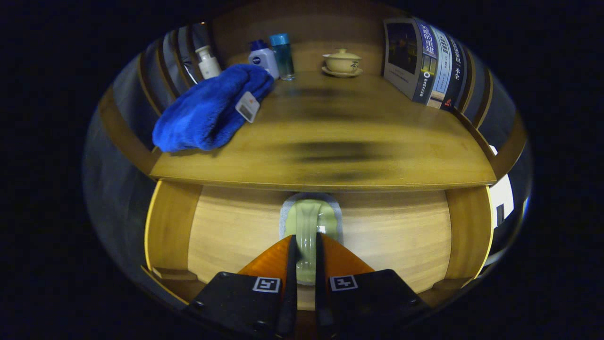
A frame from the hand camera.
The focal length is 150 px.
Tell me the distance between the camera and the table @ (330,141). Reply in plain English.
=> The table @ (330,141) is at a depth of 6.1 inches.
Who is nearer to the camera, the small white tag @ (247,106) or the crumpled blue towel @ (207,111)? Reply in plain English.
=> Out of the small white tag @ (247,106) and the crumpled blue towel @ (207,111), closest to the camera is the crumpled blue towel.
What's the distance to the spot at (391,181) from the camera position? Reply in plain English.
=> Relative to the camera, the spot at (391,181) sits at a depth of 4.8 inches.
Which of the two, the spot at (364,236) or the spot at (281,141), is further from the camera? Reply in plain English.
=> Seen from the camera, of the spot at (364,236) and the spot at (281,141) the further one is the spot at (364,236).
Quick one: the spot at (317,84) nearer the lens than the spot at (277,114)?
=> no
